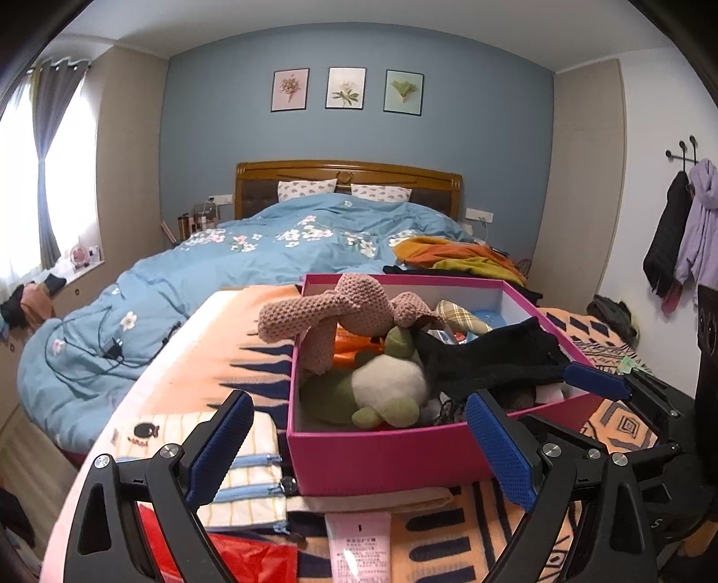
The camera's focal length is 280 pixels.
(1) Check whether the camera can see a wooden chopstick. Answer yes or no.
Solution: no
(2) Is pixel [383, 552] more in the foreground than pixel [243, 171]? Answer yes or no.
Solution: yes
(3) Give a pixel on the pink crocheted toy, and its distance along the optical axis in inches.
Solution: [332, 314], 9.2 inches
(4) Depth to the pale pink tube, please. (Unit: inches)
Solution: 5.8 inches
